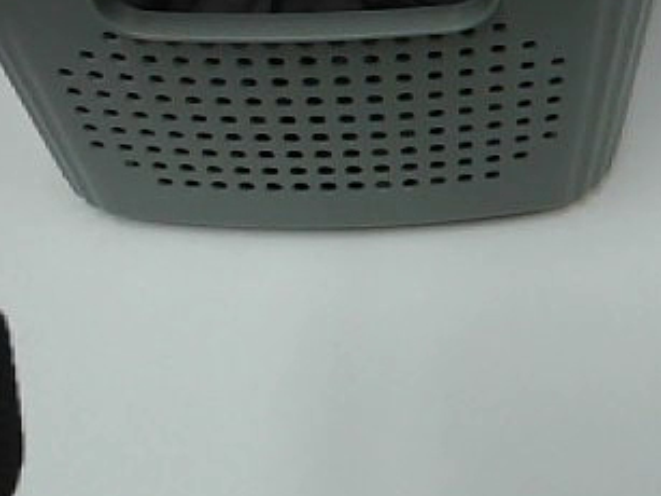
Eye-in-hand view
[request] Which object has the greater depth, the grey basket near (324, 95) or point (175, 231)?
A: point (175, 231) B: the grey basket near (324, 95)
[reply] A
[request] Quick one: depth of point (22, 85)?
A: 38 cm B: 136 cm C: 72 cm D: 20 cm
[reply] A
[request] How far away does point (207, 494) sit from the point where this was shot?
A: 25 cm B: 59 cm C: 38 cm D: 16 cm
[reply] C
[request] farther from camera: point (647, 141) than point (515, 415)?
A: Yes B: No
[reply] A
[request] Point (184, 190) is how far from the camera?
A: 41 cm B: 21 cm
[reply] A
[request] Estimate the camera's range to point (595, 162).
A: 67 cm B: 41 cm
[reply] B
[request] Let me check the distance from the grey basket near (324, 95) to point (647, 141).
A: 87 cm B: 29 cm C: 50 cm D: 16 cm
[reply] D
